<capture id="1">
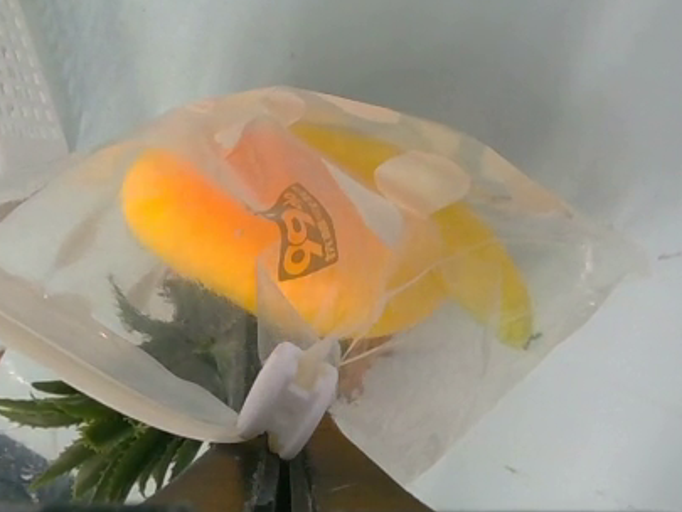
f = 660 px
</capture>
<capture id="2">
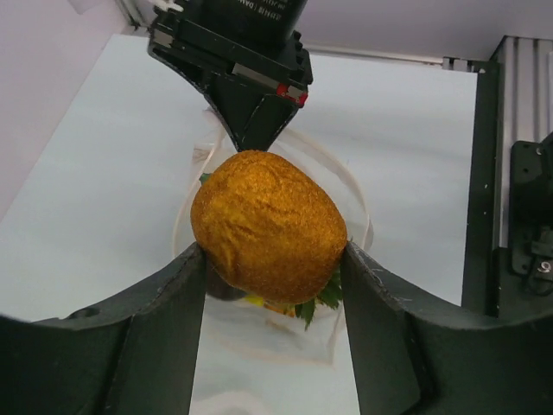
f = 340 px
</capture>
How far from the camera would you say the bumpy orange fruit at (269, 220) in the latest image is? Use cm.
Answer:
12.4 centimetres.
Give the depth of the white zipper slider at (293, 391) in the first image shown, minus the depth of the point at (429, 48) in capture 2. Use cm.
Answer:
-50.7 centimetres.
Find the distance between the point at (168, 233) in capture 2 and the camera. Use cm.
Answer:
49.0 centimetres.
